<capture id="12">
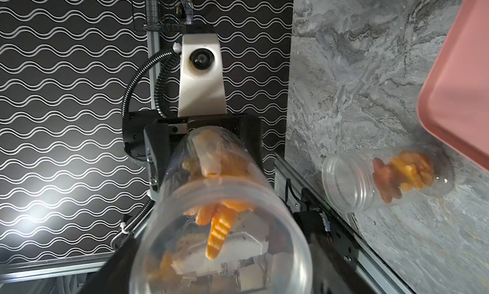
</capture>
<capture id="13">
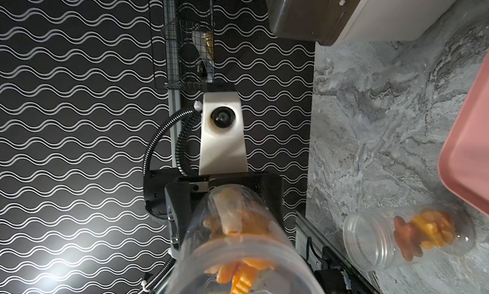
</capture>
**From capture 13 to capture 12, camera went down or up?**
down

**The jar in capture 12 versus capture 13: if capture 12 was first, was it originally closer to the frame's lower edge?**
no

